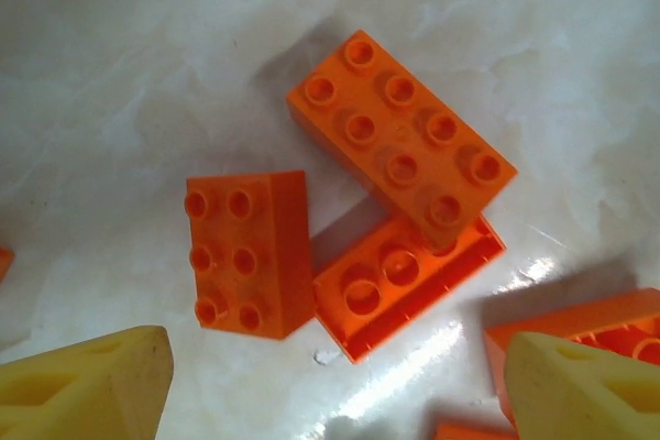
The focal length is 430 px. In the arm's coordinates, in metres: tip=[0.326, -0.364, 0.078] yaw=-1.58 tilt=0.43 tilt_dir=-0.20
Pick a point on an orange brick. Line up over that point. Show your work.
Orange brick: pixel (249, 221)
Spot straight below the gripper: (326, 291)
Offset right in the picture ≈ -0.023 m
Offset up in the picture ≈ 0.026 m
Picture right, in the arm's axes = (cos(yaw), sin(yaw)) = (cos(-1.58), sin(-1.58)) = (-0.009, -1.000)
Picture up, in the arm's axes = (-sin(yaw), cos(yaw)) = (1.000, -0.009)
Move = offset right × picture right + offset up × picture up = -0.023 × (-0.009, -1.000) + 0.026 × (1.000, -0.009) = (0.026, 0.023) m
New position = tip + move = (0.326, -0.364) + (0.026, 0.023) = (0.352, -0.341) m
Length of the move = √(0.026² + 0.023²) = 0.035 m
Lined up before the move (within 0.02 m)? 0.035 ≥ 0.02, so no
